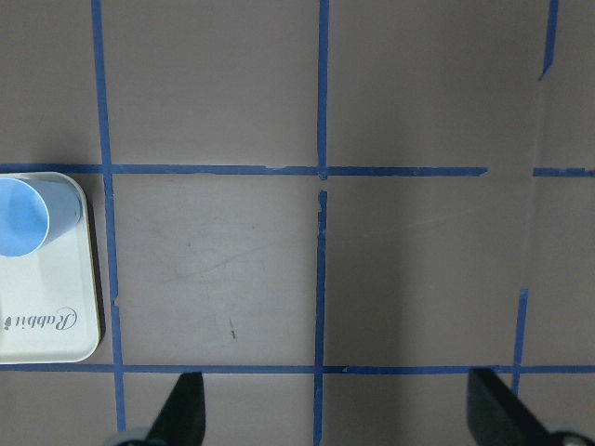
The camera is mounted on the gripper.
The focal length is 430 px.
The distance from the camera to pixel (352, 261) is 0.504 m.
The distance from the camera to pixel (115, 45) is 0.463 m.
The distance from the camera to pixel (27, 137) is 0.478 m.
The distance from the camera to pixel (94, 397) is 0.528 m.
The distance from the camera to pixel (480, 397) is 0.136 m.
The distance from the camera to pixel (284, 19) is 0.460 m.
From the viewpoint of this photo, pixel (428, 34) is 0.464 m away.
Pixel (27, 137) and pixel (94, 397) are 0.317 m apart.
